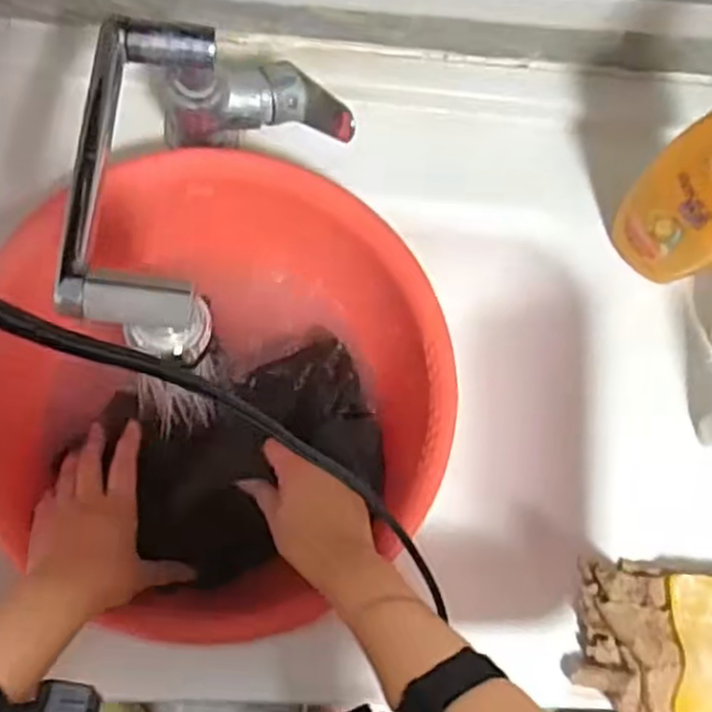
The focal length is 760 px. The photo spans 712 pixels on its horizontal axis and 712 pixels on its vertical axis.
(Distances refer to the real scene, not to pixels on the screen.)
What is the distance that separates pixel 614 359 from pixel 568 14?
260 millimetres

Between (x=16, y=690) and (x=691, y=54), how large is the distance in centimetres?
63.8

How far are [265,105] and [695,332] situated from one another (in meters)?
0.380

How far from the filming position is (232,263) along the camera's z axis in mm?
653

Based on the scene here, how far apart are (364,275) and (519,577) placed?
0.926 feet

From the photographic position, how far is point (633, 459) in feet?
2.018

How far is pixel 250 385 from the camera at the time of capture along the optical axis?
63.3cm

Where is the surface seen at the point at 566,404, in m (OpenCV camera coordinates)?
(0.176, 0.045, 0.651)

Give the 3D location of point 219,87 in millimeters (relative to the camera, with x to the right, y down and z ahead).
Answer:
(-93, -175, 528)

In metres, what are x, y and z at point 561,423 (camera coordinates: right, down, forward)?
(0.172, 0.061, 0.653)

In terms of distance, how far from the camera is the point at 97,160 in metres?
0.419

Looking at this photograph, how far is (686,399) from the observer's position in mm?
630

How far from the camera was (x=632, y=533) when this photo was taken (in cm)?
59.7

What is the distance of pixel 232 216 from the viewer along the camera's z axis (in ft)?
2.053

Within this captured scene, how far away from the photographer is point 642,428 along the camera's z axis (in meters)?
0.621

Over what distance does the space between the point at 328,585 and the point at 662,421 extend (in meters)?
0.320

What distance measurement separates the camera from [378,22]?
59.8 cm

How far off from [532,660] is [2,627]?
39.4 cm
